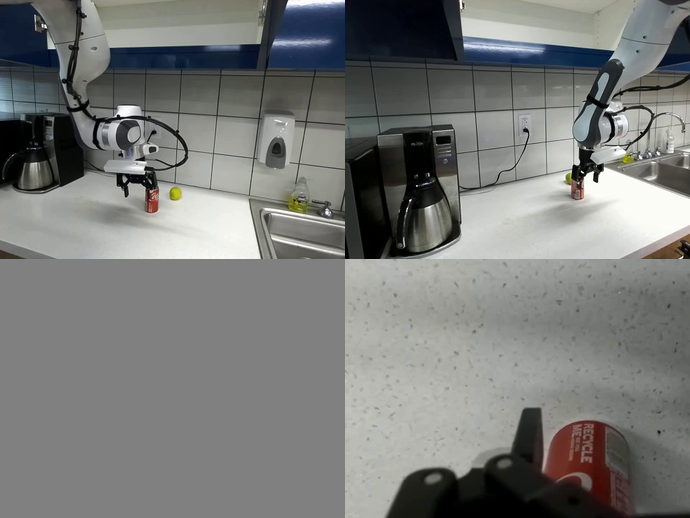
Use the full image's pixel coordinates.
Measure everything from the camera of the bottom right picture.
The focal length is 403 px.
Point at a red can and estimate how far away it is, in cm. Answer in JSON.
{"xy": [588, 463], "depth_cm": 23.1}
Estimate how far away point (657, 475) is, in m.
0.29
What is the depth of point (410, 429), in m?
0.29
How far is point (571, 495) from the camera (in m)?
0.09
